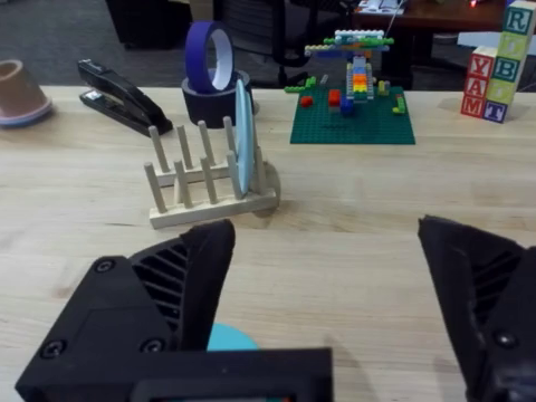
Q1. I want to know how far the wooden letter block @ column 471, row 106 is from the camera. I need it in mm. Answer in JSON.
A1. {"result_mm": 561}

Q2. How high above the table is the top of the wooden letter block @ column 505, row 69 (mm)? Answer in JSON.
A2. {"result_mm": 83}

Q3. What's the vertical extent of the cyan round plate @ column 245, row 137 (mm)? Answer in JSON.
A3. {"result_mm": 121}

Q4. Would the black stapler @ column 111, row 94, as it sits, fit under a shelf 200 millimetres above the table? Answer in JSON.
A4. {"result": true}

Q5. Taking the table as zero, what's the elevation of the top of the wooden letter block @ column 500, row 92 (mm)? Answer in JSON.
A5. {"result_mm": 55}

